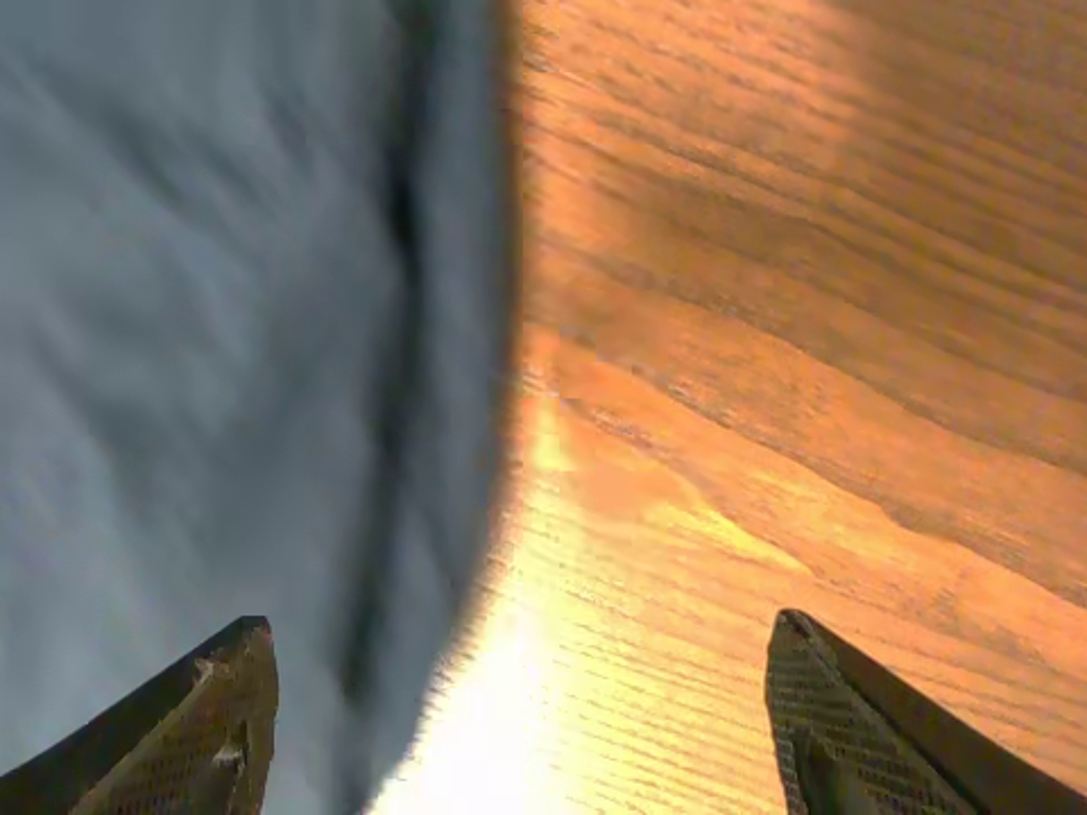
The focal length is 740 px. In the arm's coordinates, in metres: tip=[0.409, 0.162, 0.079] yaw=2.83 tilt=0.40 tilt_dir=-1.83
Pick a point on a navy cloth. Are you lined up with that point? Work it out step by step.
Navy cloth: pixel (157, 259)
Where the gripper would land: (525, 534)
Offset right in the picture ≈ -0.091 m
Offset up in the picture ≈ 0.067 m
Picture right, in the arm's axes = (cos(yaw), sin(yaw)) = (cos(2.83), sin(2.83)) = (-0.952, 0.307)
Picture up, in the arm's axes = (-sin(yaw), cos(yaw)) = (-0.307, -0.952)
Move = offset right · picture right + offset up · picture up = -0.091 · (-0.952, 0.307) + 0.067 · (-0.307, -0.952) = (0.066, -0.092) m
Goal = tip + move = (0.409, 0.162) + (0.066, -0.092) = (0.475, 0.070) m
Length of the move = √(0.066² + (-0.092)²) = 0.113 m
Lined up (within 0.02 m)? 0.113 ≥ 0.02, so no
